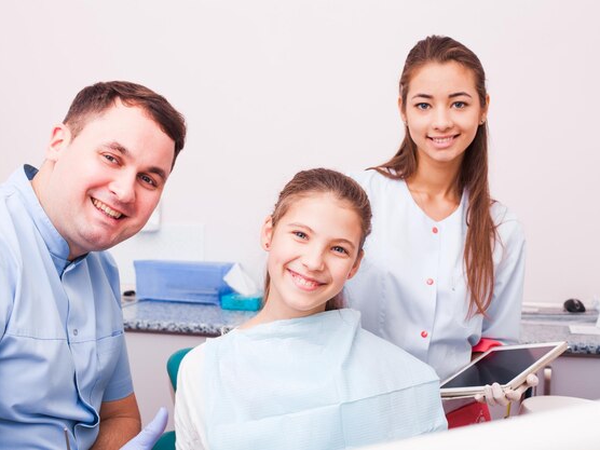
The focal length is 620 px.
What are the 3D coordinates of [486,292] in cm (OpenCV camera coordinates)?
(42, 15, 139)

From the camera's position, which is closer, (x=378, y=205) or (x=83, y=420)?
(x=83, y=420)

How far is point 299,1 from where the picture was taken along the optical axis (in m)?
2.40

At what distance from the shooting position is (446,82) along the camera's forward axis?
1323 mm

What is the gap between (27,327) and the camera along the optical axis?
3.35 ft

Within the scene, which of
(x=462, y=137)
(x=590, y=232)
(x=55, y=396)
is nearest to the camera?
(x=55, y=396)

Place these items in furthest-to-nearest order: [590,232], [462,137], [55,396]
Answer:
[590,232], [462,137], [55,396]

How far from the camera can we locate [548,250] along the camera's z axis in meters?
2.30

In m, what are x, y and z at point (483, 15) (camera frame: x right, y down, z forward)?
(0.67, -0.76, 2.27)

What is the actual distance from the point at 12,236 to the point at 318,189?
0.56 metres

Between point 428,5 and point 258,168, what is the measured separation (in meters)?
0.89

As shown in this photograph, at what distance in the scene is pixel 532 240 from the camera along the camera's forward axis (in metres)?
2.31

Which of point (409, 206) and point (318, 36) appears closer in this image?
point (409, 206)

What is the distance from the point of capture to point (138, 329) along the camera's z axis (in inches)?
82.2

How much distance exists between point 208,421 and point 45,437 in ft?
0.92

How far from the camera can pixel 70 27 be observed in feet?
8.52

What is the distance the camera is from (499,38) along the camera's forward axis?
7.46 feet

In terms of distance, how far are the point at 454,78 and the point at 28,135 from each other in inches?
79.3

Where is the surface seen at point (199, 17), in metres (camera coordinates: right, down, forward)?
(-0.40, -0.83, 2.49)

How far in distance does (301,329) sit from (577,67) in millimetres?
1637

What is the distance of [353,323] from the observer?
4.10ft

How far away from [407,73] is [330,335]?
0.61 metres

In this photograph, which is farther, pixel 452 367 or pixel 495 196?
pixel 495 196
